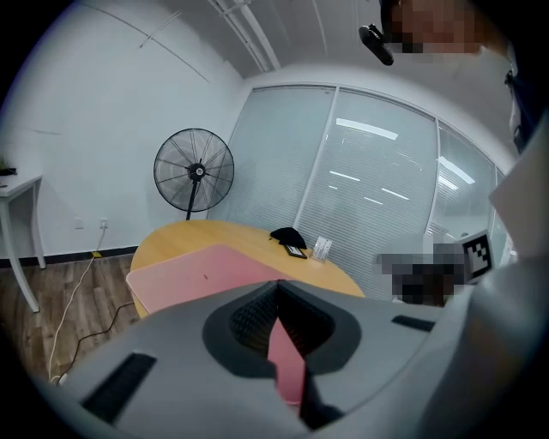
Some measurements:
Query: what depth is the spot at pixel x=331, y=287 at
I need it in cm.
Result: Approximately 47.4 centimetres.
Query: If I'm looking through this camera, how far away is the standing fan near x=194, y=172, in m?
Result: Maybe 0.999 metres.
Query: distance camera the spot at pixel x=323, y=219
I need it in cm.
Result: Maybe 101.2 centimetres.
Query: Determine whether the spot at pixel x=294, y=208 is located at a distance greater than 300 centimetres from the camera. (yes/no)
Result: No
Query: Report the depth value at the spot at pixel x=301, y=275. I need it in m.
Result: The spot at pixel x=301, y=275 sits about 0.503 metres away.
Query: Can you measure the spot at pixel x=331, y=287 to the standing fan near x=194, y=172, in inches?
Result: It comes to 50.5 inches.
